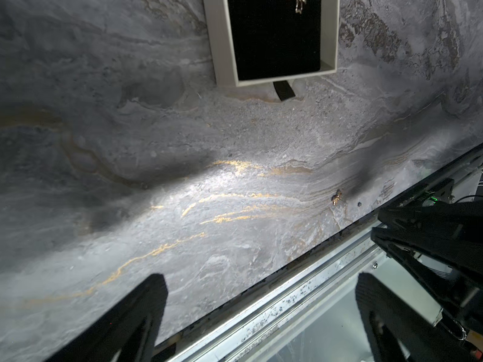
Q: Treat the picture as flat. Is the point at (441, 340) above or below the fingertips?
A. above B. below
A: B. below
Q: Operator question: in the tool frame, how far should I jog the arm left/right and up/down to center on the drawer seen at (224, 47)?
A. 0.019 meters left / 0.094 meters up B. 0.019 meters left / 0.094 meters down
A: A. 0.019 meters left / 0.094 meters up
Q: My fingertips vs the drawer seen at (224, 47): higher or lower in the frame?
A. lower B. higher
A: A. lower
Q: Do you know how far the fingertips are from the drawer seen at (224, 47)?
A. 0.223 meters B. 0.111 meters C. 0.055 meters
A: B. 0.111 meters
